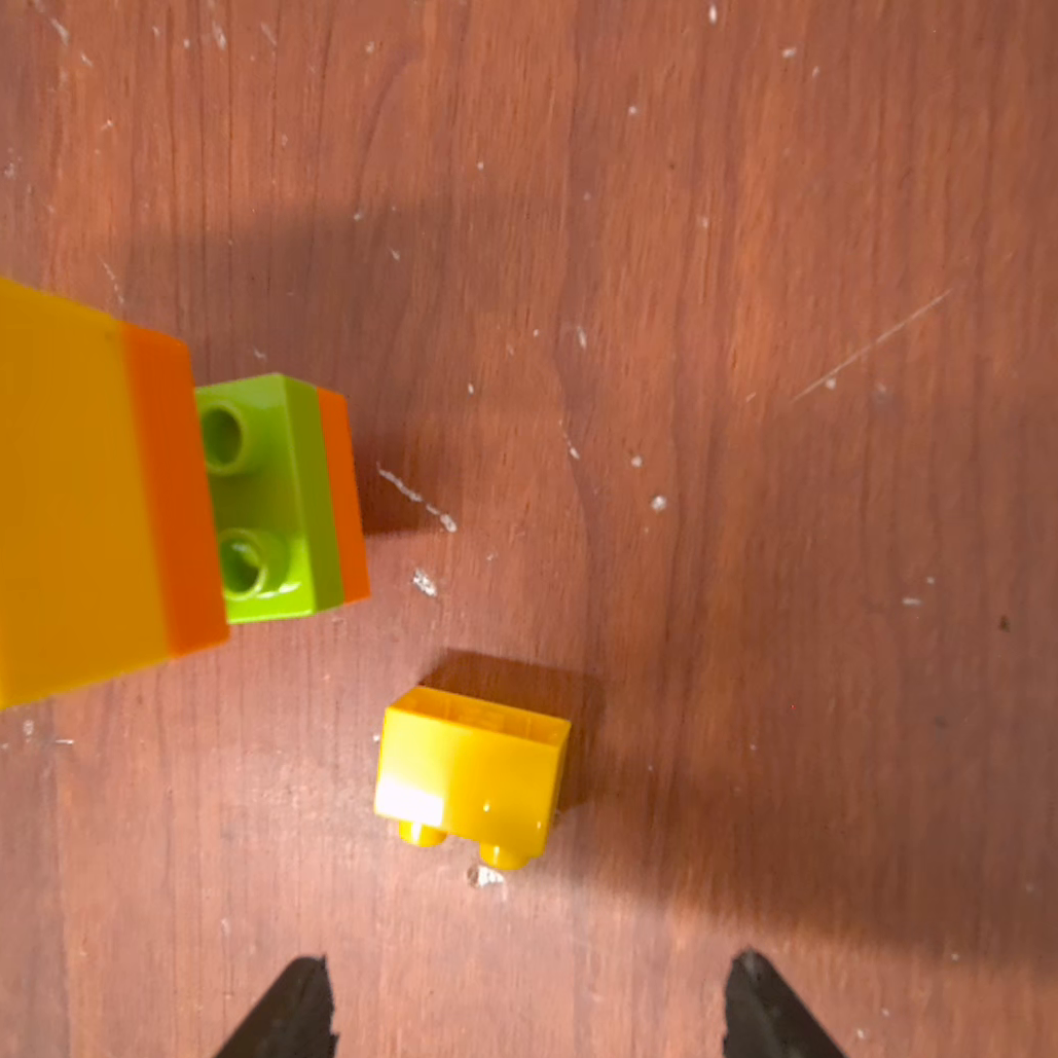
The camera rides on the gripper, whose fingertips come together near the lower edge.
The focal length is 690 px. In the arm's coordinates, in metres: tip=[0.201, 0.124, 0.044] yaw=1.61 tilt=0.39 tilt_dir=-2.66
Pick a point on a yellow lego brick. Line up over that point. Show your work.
Yellow lego brick: at (473, 760)
Spot straight below the gripper: (570, 870)
Gap right in the image ≈ -0.014 m
Gap up in the image ≈ 0.024 m
Image right, in the arm's axes = (cos(yaw), sin(yaw)) = (cos(1.61), sin(1.61)) = (-0.039, 0.999)
Image up, in the arm's axes = (-sin(yaw), cos(yaw)) = (-0.999, -0.039)
Move = gap right × image right + gap up × image up = -0.014 × (-0.039, 0.999) + 0.024 × (-0.999, -0.039) = (-0.023, -0.015) m
Goal = tip + move = (0.201, 0.124) + (-0.023, -0.015) = (0.178, 0.109) m
Length of the move = √((-0.023)² + (-0.015)²) = 0.027 m
Already lined up (within 0.02 m)? 0.027 ≥ 0.02, so no
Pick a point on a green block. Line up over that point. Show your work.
Green block: at (260, 413)
Spot straight below the gripper: (570, 870)
Gap right in the image ≈ -0.037 m
Gap up in the image ≈ 0.075 m
Image right, in the arm's axes = (cos(yaw), sin(yaw)) = (cos(1.61), sin(1.61)) = (-0.039, 0.999)
Image up, in the arm's axes = (-sin(yaw), cos(yaw)) = (-0.999, -0.039)
Move = gap right × image right + gap up × image up = -0.037 × (-0.039, 0.999) + 0.075 × (-0.999, -0.039) = (-0.073, -0.040) m
Goal = tip + move = (0.201, 0.124) + (-0.073, -0.040) = (0.128, 0.084) m
Length of the move = √((-0.073)² + (-0.040)²) = 0.083 m
Already lined up (within 0.02 m)? 0.083 ≥ 0.02, so no
